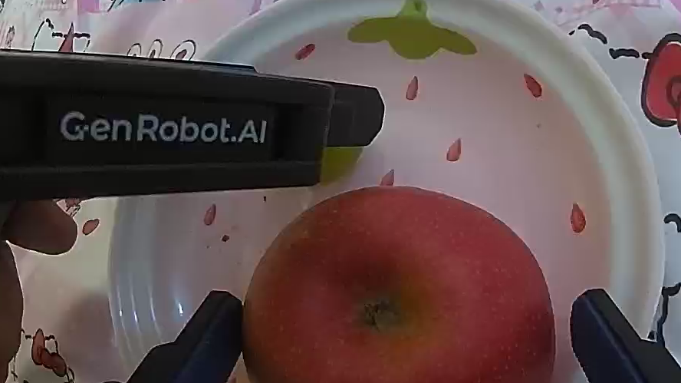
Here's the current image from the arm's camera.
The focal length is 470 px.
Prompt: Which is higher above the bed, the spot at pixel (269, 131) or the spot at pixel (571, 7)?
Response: The spot at pixel (269, 131)

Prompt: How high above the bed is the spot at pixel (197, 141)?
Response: About 89 millimeters

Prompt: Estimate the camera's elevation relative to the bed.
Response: About 142 millimeters

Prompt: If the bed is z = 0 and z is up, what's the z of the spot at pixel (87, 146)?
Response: About 103 millimeters

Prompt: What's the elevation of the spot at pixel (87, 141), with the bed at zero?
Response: About 104 millimeters

